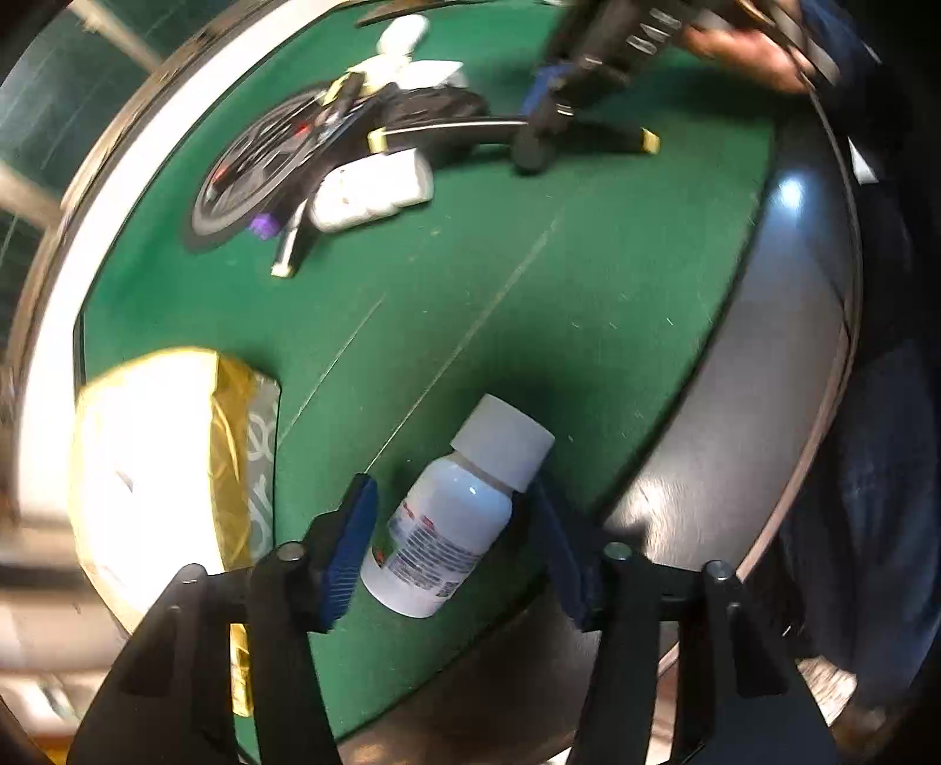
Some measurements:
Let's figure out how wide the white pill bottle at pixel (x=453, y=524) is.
The white pill bottle at pixel (x=453, y=524): about 3.1 cm.
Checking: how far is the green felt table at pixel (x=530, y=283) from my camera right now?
About 15.0 cm from the camera.
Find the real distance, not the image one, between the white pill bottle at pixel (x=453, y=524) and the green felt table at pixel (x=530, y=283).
~10.3 cm
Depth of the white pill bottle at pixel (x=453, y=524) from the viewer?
10.2 cm or so.
